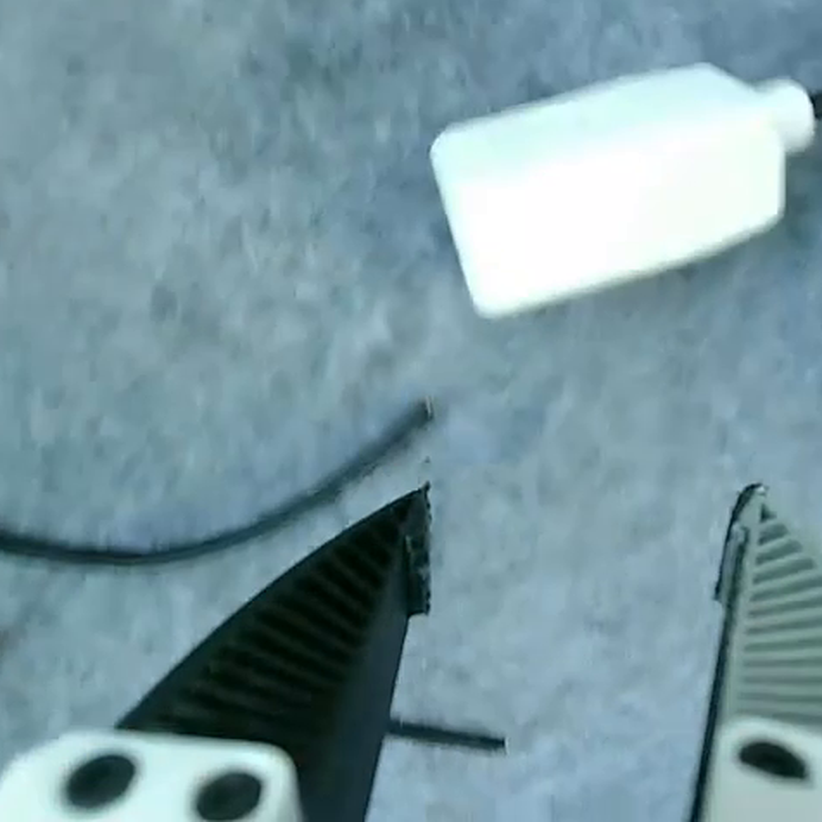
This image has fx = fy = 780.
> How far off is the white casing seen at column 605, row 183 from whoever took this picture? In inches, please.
The distance from the camera to the white casing seen at column 605, row 183 is 4.3 inches.
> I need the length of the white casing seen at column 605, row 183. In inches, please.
The longest side of the white casing seen at column 605, row 183 is approximately 2.2 inches.
